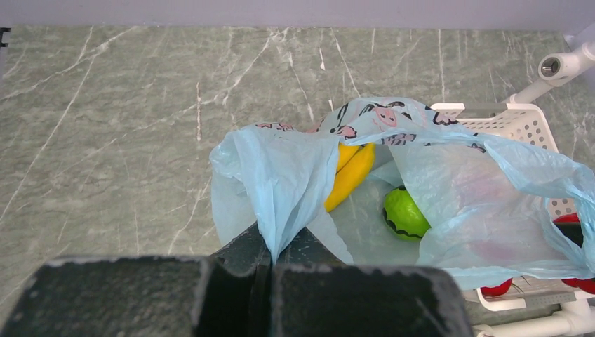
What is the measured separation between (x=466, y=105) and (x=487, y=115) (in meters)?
0.059

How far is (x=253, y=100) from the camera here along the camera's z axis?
50.7 cm

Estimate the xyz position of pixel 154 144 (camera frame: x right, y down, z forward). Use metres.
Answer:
(-0.214, -0.039, 0.453)

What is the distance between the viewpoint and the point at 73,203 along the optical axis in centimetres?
40.8

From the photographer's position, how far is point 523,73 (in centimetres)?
63.9

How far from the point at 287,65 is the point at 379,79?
0.175 metres

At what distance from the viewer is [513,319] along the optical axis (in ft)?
1.480

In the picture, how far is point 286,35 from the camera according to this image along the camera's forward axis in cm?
56.1

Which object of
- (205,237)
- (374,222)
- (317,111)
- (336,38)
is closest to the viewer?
(205,237)

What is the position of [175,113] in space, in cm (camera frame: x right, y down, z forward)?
(-19.0, -9.0, 47.5)

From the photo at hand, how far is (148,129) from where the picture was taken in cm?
45.9

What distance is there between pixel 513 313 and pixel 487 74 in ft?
1.477

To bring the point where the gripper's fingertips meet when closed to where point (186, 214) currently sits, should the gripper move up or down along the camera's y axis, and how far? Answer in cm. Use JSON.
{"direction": "down", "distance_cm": 4.5}

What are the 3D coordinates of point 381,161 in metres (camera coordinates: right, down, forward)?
(0.137, -0.014, 0.489)

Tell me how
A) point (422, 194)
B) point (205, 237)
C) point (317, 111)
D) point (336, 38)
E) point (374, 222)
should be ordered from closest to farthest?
1. point (422, 194)
2. point (205, 237)
3. point (374, 222)
4. point (317, 111)
5. point (336, 38)

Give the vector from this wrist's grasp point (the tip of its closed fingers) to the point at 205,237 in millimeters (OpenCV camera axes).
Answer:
(-121, 77, 274)

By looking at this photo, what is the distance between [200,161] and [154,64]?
188 millimetres

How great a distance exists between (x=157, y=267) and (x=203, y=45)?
56.0 cm

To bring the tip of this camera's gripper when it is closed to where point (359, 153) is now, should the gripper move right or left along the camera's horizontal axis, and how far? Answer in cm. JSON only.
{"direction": "right", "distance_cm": 9.1}

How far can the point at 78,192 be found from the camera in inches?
16.28

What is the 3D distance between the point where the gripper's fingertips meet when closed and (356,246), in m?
0.335

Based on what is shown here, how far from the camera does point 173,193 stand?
43.5 cm

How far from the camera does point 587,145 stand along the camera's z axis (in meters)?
0.603

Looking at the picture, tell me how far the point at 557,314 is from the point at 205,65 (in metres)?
0.680

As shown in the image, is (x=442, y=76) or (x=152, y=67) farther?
(x=442, y=76)

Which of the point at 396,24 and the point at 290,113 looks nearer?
the point at 290,113

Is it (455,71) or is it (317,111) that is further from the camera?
(455,71)
